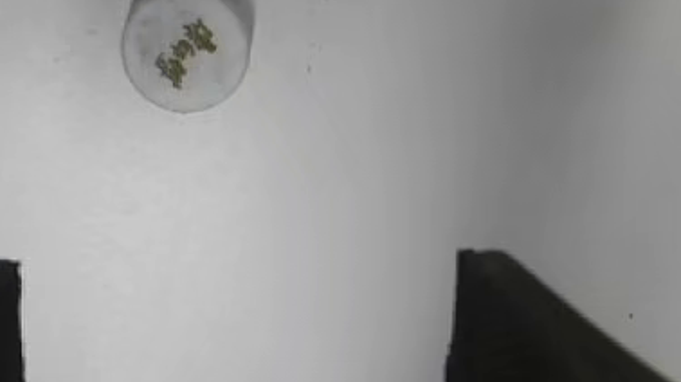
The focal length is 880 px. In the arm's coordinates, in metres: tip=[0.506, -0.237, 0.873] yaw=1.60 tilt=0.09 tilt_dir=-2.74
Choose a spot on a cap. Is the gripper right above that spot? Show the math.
Cap: at (188, 47)
Going straight down, the gripper lands at: (248, 107)
Gap right in the image ≈ -0.013 m
Gap up in the image ≈ 0.017 m
Image right, in the arm's axes = (cos(yaw), sin(yaw)) = (cos(1.60), sin(1.60)) = (-0.029, 1.000)
Image up, in the arm's axes = (-sin(yaw), cos(yaw)) = (-1.000, -0.029)
Move = gap right × image right + gap up × image up = -0.013 × (-0.029, 1.000) + 0.017 × (-1.000, -0.029) = (-0.017, -0.013) m
New position = tip + move = (0.506, -0.237) + (-0.017, -0.013) = (0.489, -0.250) m
Distance to move = √((-0.017)² + (-0.013)²) = 0.021 m
Lined up (within 0.02 m)? 0.021 ≥ 0.02, so no
